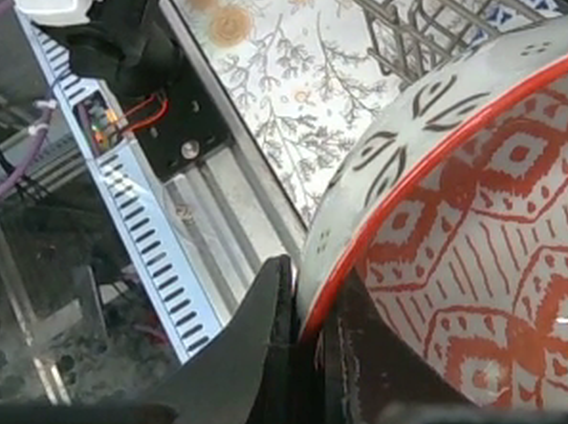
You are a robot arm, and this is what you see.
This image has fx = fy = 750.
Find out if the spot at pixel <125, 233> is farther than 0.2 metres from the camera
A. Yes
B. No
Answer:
A
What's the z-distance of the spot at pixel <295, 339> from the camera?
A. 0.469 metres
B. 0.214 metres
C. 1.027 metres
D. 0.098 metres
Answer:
D
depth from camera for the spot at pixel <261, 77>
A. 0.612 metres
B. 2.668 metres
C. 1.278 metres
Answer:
A
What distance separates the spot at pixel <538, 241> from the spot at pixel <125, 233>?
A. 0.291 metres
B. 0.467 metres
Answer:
B
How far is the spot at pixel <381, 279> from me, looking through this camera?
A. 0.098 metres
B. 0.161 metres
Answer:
B
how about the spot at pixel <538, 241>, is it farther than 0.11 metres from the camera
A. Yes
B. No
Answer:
A
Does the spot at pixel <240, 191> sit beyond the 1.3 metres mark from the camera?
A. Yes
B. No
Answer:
B
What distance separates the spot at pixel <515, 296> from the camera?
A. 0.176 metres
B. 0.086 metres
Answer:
A
